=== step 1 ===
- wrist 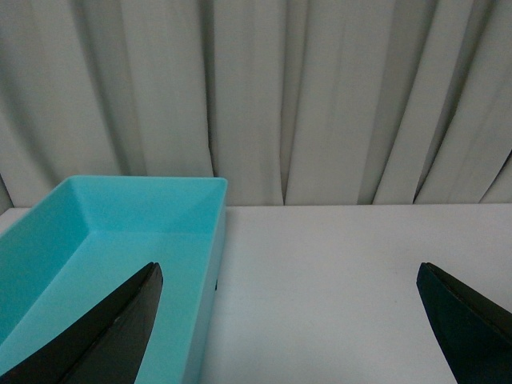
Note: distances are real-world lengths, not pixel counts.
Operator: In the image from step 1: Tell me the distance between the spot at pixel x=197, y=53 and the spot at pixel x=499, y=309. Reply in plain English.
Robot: Somewhere around 17.2 inches.
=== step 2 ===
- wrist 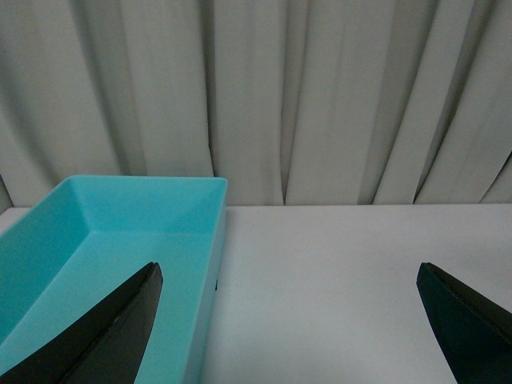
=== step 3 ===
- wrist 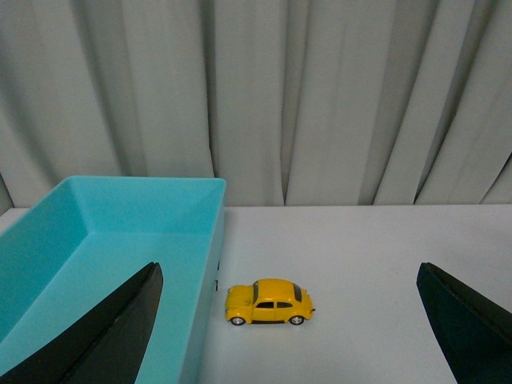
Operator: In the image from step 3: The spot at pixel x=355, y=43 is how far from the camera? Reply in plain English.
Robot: Maybe 16.6 inches.
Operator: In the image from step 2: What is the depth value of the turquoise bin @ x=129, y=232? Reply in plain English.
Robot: Its depth is about 20.0 inches.
